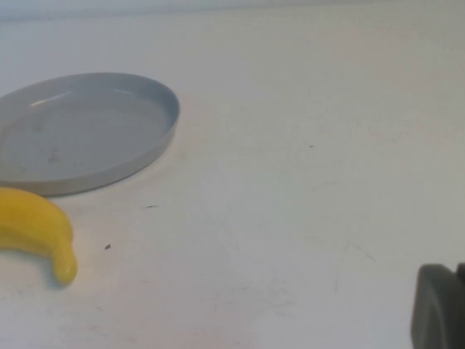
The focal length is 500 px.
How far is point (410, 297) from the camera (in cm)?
30.7
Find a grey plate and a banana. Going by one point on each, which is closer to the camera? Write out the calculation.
Grey plate: pixel (78, 133), depth ≈ 46.7 cm
Banana: pixel (36, 227), depth ≈ 32.8 cm
Depths: 32.8 < 46.7
Closer: banana
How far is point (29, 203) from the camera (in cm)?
33.6
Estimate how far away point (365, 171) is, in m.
0.42
